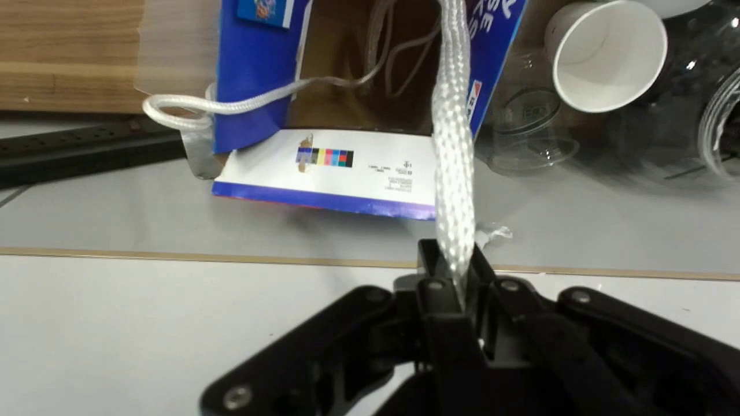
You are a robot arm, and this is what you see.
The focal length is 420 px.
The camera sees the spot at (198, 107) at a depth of 25 centimeters.
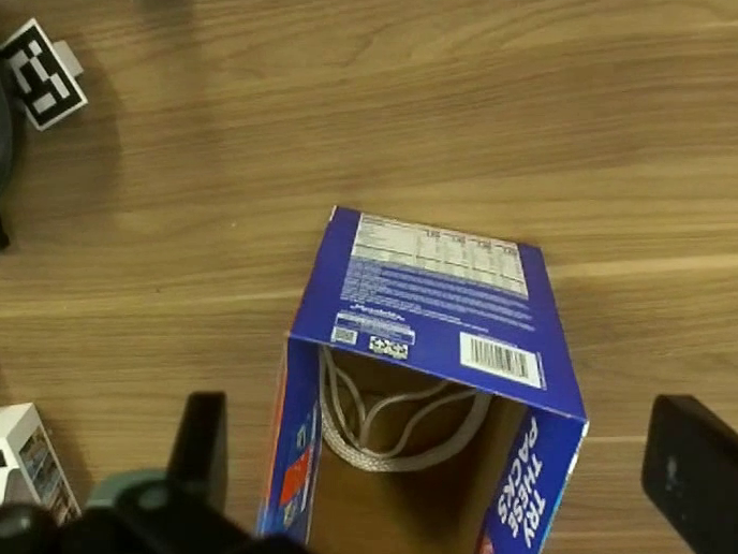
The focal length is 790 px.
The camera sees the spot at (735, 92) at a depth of 57 centimeters.
